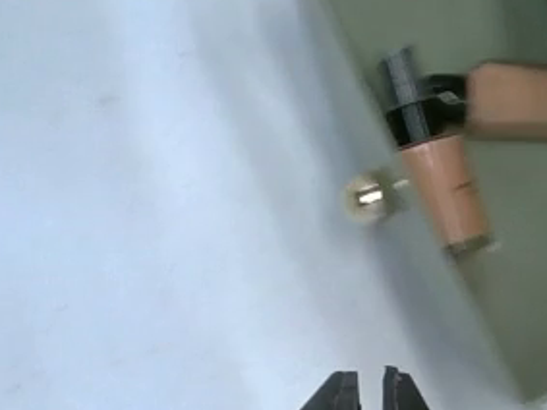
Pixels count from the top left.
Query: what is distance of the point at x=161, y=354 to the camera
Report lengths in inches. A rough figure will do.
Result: 14 in.
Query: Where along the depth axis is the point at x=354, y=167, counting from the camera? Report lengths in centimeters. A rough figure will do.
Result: 39 cm.
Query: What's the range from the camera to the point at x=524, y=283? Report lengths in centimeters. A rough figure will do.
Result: 32 cm.
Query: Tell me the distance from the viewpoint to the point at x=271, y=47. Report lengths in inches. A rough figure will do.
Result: 16 in.
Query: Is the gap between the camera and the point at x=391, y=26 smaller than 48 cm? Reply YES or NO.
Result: YES.
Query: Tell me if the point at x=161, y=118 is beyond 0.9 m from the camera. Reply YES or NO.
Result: NO.
